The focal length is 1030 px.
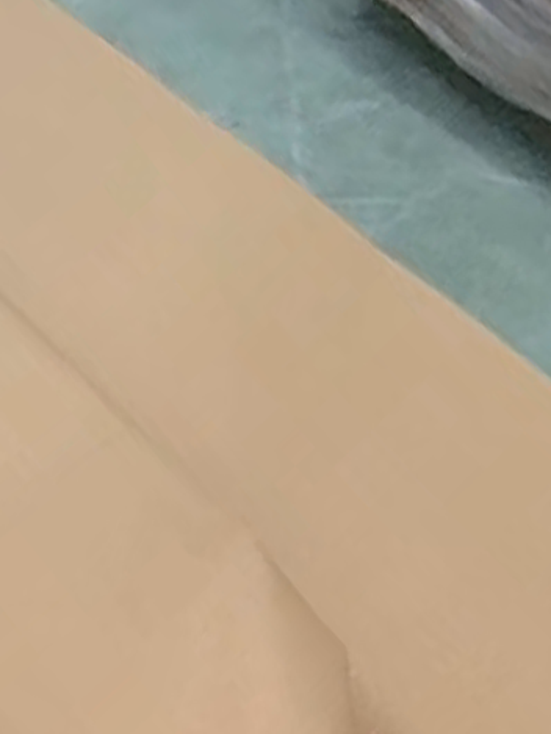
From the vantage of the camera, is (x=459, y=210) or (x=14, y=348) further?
(x=459, y=210)

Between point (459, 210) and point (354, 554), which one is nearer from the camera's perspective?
point (354, 554)

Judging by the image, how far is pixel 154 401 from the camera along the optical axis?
18.20 inches

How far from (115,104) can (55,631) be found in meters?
0.306

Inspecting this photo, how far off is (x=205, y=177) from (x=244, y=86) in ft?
0.300

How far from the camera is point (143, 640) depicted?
0.391m

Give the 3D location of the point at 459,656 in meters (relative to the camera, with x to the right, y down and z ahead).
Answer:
(0.081, 0.127, 0.458)

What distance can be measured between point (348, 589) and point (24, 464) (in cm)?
15.0

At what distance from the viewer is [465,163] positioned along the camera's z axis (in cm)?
58.3

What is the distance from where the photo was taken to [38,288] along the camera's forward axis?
488 mm

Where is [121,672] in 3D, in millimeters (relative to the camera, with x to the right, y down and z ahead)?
(-56, 110, 386)

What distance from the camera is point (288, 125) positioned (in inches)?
23.26

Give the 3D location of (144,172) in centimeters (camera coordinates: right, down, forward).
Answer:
(-6.9, -10.3, 54.3)

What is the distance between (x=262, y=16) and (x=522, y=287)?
0.248 meters

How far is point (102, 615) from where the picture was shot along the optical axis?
39.7cm

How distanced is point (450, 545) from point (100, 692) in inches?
6.75

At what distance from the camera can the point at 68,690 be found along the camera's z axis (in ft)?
1.259

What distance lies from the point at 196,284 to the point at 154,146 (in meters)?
0.101

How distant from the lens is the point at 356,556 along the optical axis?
0.467 metres

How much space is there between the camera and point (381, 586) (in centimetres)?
46.5
